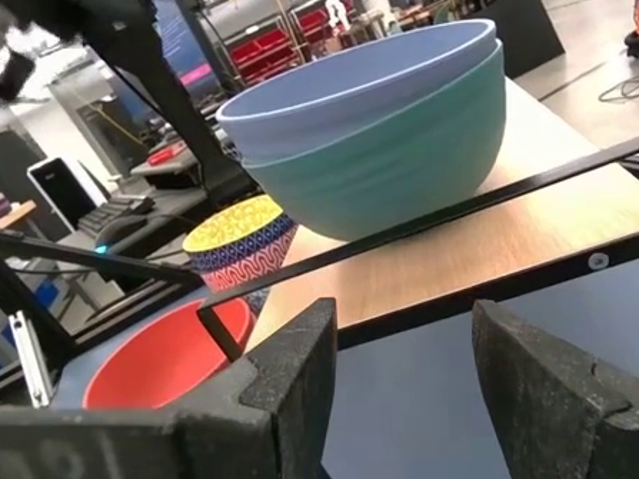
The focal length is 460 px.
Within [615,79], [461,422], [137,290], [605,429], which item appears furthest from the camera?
[615,79]

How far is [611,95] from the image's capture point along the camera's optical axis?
3.30 metres

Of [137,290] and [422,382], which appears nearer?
[422,382]

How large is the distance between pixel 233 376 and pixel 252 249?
0.40m

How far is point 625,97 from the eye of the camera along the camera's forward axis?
10.342 ft

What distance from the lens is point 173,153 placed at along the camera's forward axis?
4.963 feet

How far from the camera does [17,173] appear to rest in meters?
4.10

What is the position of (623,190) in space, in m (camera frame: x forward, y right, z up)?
(0.198, 0.141, 0.022)

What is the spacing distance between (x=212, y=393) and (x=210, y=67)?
125.1 centimetres

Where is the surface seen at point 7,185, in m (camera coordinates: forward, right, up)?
(4.053, -2.574, 0.451)

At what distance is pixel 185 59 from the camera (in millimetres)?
1202

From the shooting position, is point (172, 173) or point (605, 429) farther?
point (172, 173)

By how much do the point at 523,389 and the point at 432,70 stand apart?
0.15m

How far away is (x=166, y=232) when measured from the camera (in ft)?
4.04

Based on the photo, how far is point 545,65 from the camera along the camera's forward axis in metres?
4.69

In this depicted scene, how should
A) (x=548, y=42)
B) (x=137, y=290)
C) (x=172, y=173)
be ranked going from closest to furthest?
(x=137, y=290)
(x=172, y=173)
(x=548, y=42)

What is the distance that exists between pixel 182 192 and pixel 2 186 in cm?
341.7

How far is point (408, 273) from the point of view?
230mm

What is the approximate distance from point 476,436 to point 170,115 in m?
0.58

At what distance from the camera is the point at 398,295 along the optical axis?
21.8 cm

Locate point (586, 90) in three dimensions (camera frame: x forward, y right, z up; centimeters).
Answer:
(361.0, 223.4, 124.5)

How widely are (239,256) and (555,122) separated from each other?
1.009 ft

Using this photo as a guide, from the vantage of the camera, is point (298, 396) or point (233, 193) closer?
point (298, 396)
